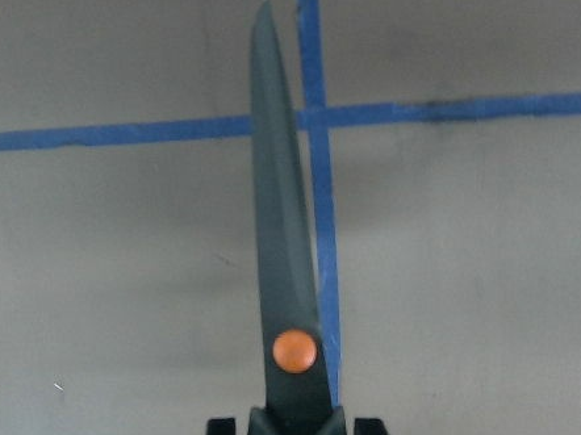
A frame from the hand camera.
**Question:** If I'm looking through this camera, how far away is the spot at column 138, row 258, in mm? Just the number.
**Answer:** 323

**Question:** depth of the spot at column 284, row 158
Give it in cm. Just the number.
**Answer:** 15.8

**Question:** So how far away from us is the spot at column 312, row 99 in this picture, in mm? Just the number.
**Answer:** 300

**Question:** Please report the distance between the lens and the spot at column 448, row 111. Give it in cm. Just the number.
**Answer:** 29.7

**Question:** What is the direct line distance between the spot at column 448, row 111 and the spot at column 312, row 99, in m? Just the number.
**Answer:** 0.065

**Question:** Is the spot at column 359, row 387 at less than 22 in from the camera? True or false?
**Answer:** true

